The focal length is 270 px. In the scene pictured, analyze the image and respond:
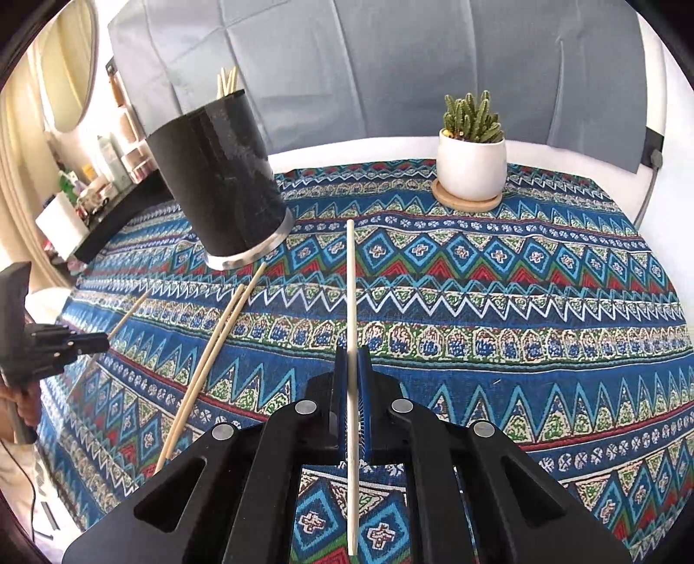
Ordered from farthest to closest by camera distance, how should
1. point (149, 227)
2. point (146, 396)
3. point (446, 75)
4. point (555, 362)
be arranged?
point (149, 227) > point (446, 75) > point (146, 396) > point (555, 362)

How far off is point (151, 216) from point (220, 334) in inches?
18.65

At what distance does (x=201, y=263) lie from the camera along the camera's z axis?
285 mm

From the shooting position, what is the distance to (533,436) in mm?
107

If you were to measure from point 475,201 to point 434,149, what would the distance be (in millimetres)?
215

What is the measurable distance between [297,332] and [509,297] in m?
0.159

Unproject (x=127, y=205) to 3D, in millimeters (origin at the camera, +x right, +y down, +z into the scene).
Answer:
(-572, -217, 500)

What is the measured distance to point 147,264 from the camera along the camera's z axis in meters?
0.324

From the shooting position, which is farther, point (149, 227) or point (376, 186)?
point (149, 227)

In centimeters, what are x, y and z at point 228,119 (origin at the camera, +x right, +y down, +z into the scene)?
(-10.0, -14.4, 17.7)

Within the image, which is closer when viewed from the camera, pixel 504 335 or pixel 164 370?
pixel 504 335

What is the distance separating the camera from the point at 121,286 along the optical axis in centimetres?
30.6

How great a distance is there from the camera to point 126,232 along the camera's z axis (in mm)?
467

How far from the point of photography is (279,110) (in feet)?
1.350

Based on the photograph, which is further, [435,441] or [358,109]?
[358,109]

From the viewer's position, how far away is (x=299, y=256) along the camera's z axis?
25.2cm

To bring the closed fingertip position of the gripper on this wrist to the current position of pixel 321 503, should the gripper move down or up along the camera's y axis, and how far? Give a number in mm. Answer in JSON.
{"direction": "down", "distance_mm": 80}

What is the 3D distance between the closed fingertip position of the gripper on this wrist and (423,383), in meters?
0.053

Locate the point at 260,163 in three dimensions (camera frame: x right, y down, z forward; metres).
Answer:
(-0.083, -0.121, 0.229)

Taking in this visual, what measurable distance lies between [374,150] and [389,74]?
14.4 centimetres

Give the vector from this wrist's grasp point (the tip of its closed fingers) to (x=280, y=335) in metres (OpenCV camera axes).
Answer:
(-0.050, -0.002, 0.063)

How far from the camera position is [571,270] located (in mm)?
173

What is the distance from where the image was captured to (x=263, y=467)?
53 mm

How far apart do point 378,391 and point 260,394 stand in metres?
0.106

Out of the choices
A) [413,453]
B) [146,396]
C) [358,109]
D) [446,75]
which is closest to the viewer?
[413,453]

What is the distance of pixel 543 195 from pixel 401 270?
22.8cm

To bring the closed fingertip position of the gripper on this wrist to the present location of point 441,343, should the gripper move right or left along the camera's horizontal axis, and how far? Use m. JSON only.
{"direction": "right", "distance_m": 0.061}
